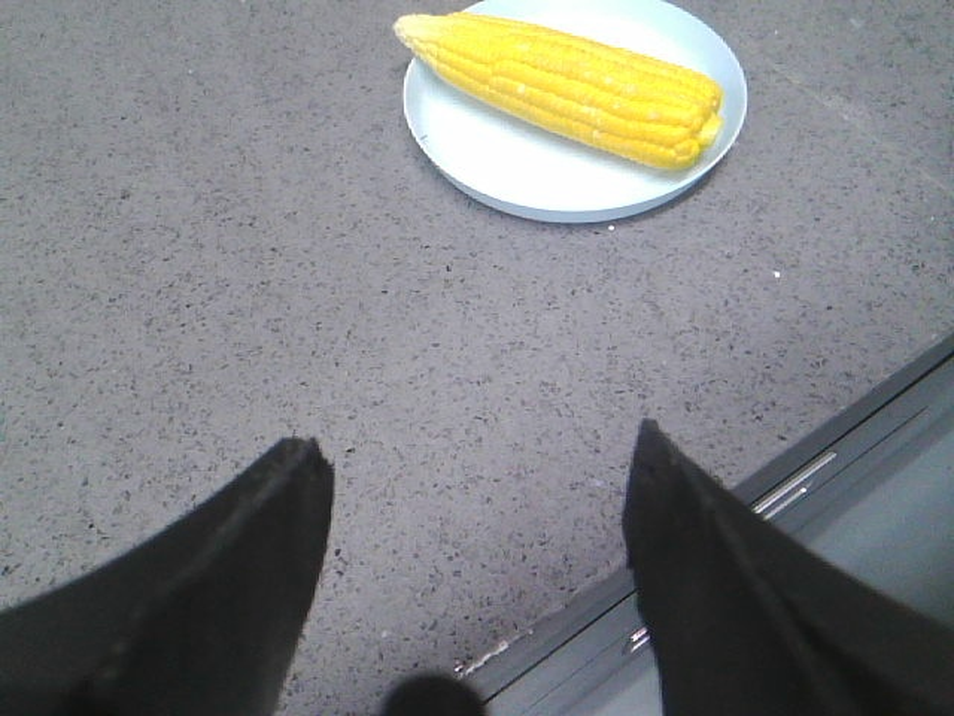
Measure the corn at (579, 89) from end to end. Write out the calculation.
Physical span ≈ 18.2 cm
Edges: (395, 31), (717, 132)
Span in the image = √((717 - 395)² + (132 - 31)²) = 337 px
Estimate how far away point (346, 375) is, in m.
0.33
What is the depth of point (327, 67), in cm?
44.7
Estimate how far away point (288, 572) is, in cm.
10.2
